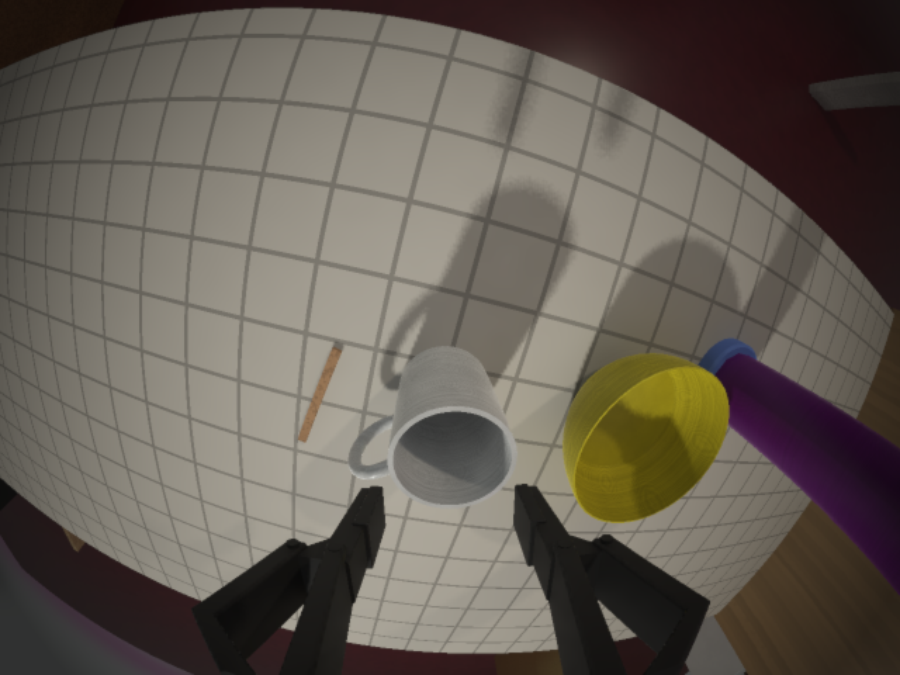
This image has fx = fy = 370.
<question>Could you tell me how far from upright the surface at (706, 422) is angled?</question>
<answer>~9 deg</answer>
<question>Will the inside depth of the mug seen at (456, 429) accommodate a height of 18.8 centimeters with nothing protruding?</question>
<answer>no</answer>
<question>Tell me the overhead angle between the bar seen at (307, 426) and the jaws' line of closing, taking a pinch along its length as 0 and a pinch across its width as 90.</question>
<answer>~62 deg</answer>
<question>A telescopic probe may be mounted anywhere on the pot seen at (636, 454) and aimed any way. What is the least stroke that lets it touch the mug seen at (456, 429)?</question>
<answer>~5.7 centimeters</answer>
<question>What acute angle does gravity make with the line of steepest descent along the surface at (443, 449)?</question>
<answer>~1 deg</answer>
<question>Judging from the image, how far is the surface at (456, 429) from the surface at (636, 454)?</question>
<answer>~19.3 centimeters</answer>
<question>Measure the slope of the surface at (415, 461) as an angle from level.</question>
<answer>~89 deg</answer>
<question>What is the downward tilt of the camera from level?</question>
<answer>~71 deg</answer>
